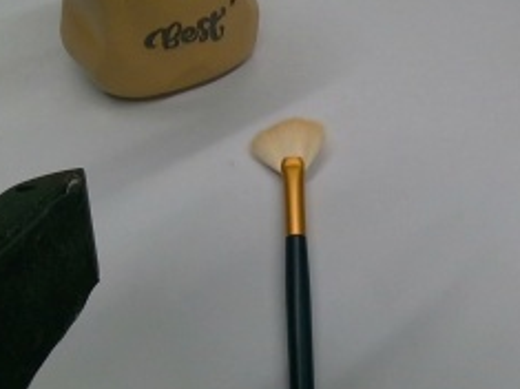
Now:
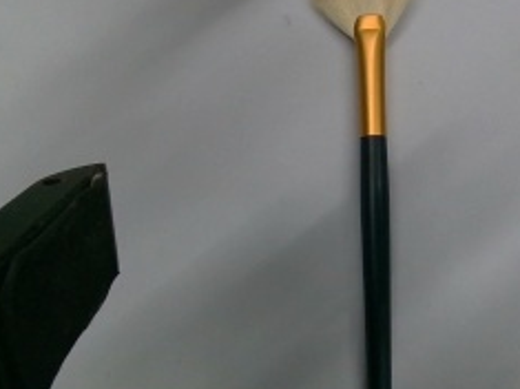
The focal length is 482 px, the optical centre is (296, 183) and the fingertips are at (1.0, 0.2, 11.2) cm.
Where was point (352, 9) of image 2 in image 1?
[280, 154]
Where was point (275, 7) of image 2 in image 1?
[223, 155]
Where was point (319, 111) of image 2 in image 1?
[252, 221]
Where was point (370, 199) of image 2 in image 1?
[295, 276]
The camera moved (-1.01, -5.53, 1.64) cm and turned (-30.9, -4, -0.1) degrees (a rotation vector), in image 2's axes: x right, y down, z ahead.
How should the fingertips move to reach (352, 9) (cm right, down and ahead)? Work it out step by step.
In image 1: (280, 154)
Lens distortion: small
Without the rotation = (280, 154) rotated by (30.9, 4, 0.1) degrees = (315, -146)
Shift in y = -146 − 9 = -155 px
Pixels from centre = -146 − 183 = -329 px
Depth = (focal length × move down − pixels from centre × move ahead) ÷ shift = (482 × (-5.53) − (-329) × 1.64) ÷ (-155) = (-2665.46 − (-539.56)) ÷ (-155) = -2125.9 ÷ (-155) = 13.7 cm
Right of the camera = (x − centre x) × depth ÷ focal length = (352 − 296) × 13.7 ÷ 482 = 1.6 cm
Down from the camera = (y − centre y) × depth ÷ focal length = (9 − 183) × 13.7 ÷ 482 = -4.9 cm
Offset = (right, down, depth) − fingertips = (1.6, -4.9, 13.7) − (1.0, 0.2, 11.2) = (0.6, -5.1, 2.5) cm
Between the fingers? no
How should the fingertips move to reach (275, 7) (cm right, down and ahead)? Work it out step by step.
In image 1: (223, 155)
Lens distortion: small
Without the rotation = (223, 155) rotated by (30.9, 4, 0.1) degrees = (247, -143)
Shift in y = -143 − 7 = -150 px
Pixels from centre = -143 − 183 = -326 px
Depth = (focal length × move down − pixels from centre × move ahead) ÷ shift = (482 × (-5.53) − (-326) × 1.64) ÷ (-150) = (-2665.46 − (-534.64)) ÷ (-150) = -2130.82 ÷ (-150) = 14.2 cm
Right of the camera = (x − centre x) × depth ÷ focal length = (275 − 296) × 14.2 ÷ 482 = -0.6 cm
Down from the camera = (y − centre y) × depth ÷ focal length = (7 − 183) × 14.2 ÷ 482 = -5.2 cm
Offset = (right, down, depth) − fingertips = (-0.6, -5.2, 14.2) − (1.0, 0.2, 11.2) = (-1.6, -5.4, 3.0) cm
Between the fingers? no
